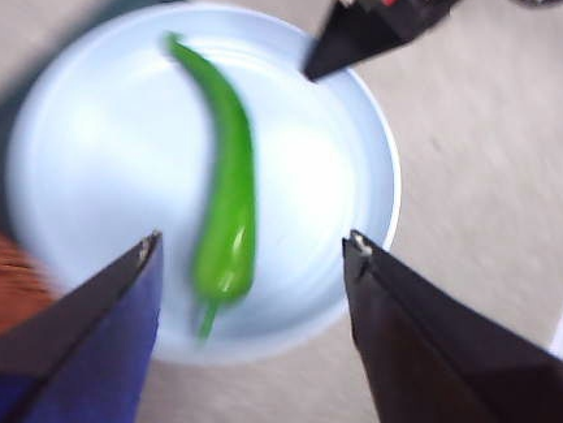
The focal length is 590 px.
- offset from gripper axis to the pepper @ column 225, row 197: Left by 2 cm and down by 8 cm
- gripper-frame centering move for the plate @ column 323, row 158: Right by 5 cm and down by 9 cm
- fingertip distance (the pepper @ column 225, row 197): 20 cm
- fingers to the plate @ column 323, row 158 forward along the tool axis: 26 cm
